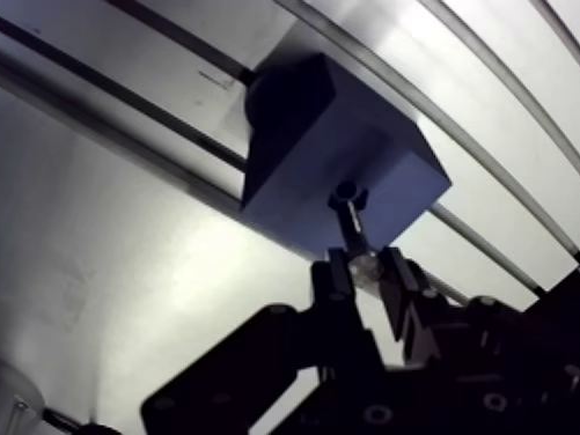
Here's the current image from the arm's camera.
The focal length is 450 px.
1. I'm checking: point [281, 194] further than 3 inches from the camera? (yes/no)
Yes
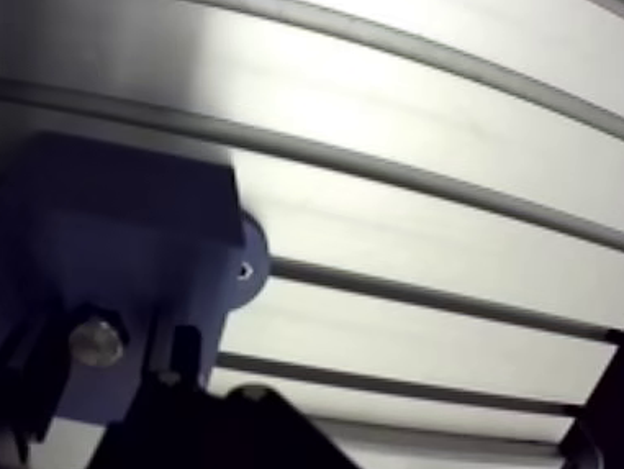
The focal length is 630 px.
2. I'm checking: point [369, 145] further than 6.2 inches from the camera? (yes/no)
Yes
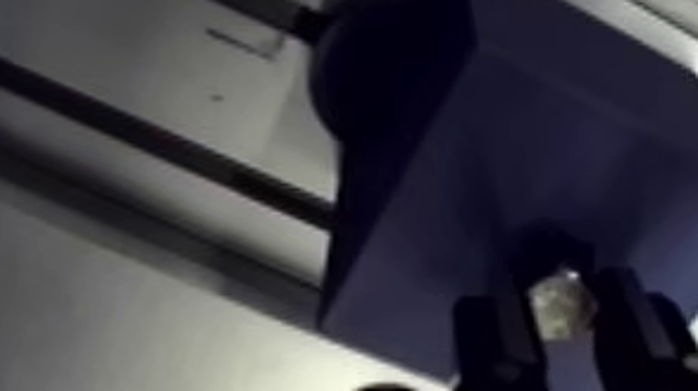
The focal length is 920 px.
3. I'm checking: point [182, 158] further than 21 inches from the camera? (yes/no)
No
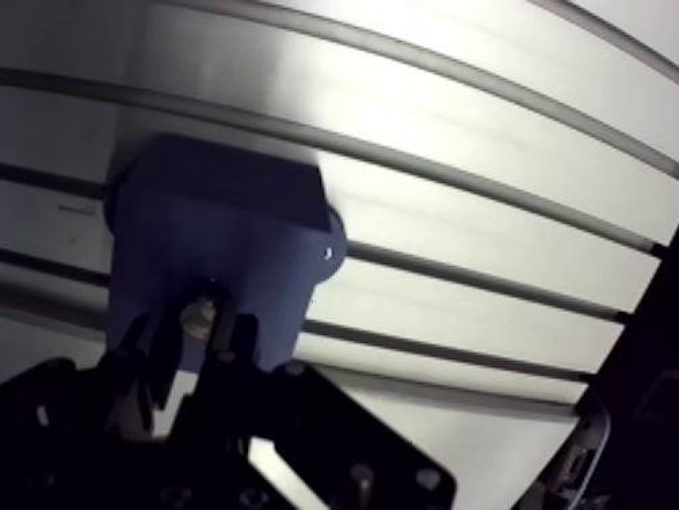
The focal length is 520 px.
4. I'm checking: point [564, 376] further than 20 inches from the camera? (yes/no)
No
